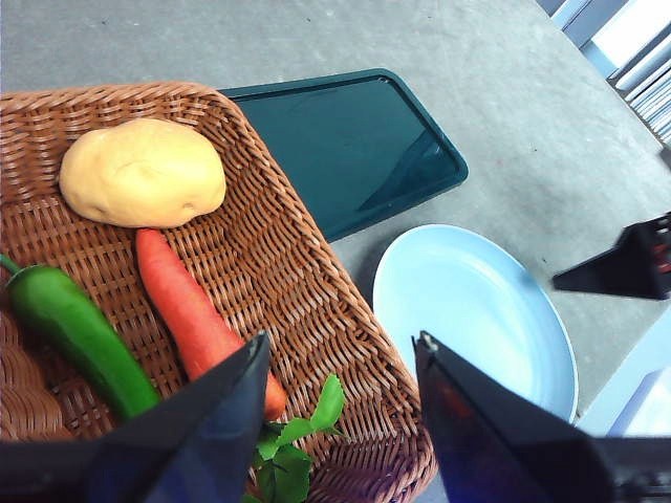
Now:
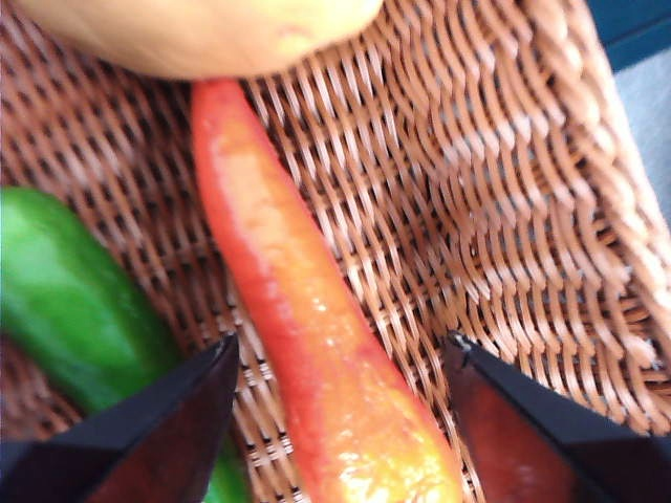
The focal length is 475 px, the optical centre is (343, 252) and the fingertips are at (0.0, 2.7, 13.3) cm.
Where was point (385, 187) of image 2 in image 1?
[232, 282]
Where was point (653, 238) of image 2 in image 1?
[341, 273]
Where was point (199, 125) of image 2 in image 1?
[143, 245]
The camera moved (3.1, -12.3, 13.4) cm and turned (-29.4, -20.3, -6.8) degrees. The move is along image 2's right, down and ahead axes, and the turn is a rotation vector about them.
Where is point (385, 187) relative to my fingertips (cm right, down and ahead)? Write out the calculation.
In image 1: (232, 282)
Lens distortion: small
Without the rotation = (232, 282) rotated by (29.4, 20.3, 6.8) degrees = (416, 18)
Parallax in y = 18 − 187 = -169 px
Pixels from centre = 18 − 252 = -234 px
Depth = (focal length × move down − pixels from centre × move ahead) ÷ parallax = (475 × (-12.3) − (-234) × 13.4) ÷ (-169) = (-5842.5 − (-3135.6)) ÷ (-169) = -2706.9 ÷ (-169) = 16.0 cm
Right of the camera = (x − centre x) × depth ÷ focal length = (385 − 343) × 16.0 ÷ 475 = 1.4 cm
Down from the camera = (y − centre y) × depth ÷ focal length = (187 − 252) × 16.0 ÷ 475 = -2.2 cm
From the fingertips = (right, down, depth) − fingertips = (1.4, -2.2, 16.0) − (0.0, 2.7, 13.3) = (1.4, -4.9, 2.7) cm
If I closed now, would that point be between the fingertips? no
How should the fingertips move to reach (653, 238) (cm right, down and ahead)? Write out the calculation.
In image 1: (341, 273)
Lens distortion: small
Without the rotation = (341, 273) rotated by (29.4, 20.3, 6.8) degrees = (545, 12)
Parallax in y = 12 − 238 = -226 px
Pixels from centre = 12 − 252 = -240 px
Depth = (focal length × move down − pixels from centre × move ahead) ÷ parallax = (475 × (-12.3) − (-240) × 13.4) ÷ (-226) = (-5842.5 − (-3216)) ÷ (-226) = -2626.5 ÷ (-226) = 11.6 cm
Right of the camera = (x − centre x) × depth ÷ focal length = (653 − 343) × 11.6 ÷ 475 = 7.6 cm
Down from the camera = (y − centre y) × depth ÷ focal length = (238 − 252) × 11.6 ÷ 475 = -0.3 cm
From the fingertips = (right, down, depth) − fingertips = (7.6, -0.3, 11.6) − (0.0, 2.7, 13.3) = (7.6, -3.0, -1.7) cm
If I closed now, would that point be between the fingertips? no
